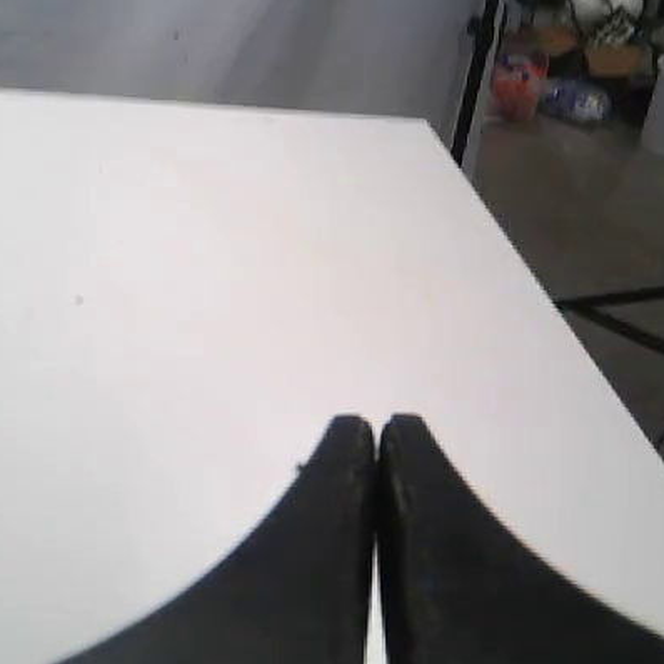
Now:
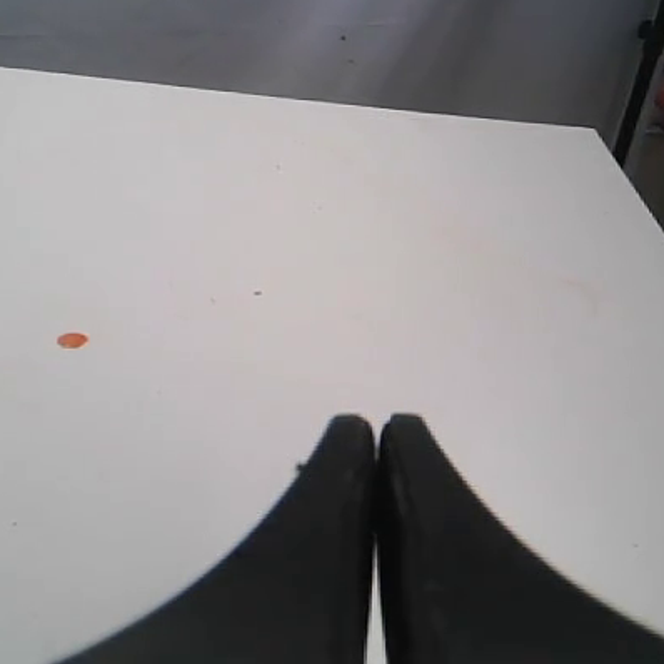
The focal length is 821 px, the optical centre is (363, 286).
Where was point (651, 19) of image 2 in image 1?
[479, 16]
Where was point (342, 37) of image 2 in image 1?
[176, 34]
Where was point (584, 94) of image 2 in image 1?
[422, 87]
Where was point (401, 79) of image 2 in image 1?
[241, 76]
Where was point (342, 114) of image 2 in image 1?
[172, 113]
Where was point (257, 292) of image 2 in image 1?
[81, 303]
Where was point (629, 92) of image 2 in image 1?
[464, 84]
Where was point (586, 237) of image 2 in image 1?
[418, 227]
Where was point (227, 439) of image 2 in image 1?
[48, 460]
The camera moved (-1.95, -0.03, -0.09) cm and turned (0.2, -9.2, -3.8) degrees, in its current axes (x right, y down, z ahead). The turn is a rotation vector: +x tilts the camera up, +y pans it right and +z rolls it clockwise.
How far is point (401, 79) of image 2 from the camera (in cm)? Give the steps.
In image 1: (241, 76)
Lens distortion: small
With the camera's turn undone = (241, 76) rotated by (-0.2, 9.2, 3.8) degrees = (388, 78)
Disparity in x = 388 − 401 = -13 px
Pixels from centre = 388 − 363 = 25 px
Depth = (focal length × move right − pixels from centre × move ahead) / disparity = (821 × (-1.95) − 25 × (-0.09)) / (-13) = (-1600.95 − (-2.25)) / (-13) = -1598.7 / (-13) = 123.0 cm
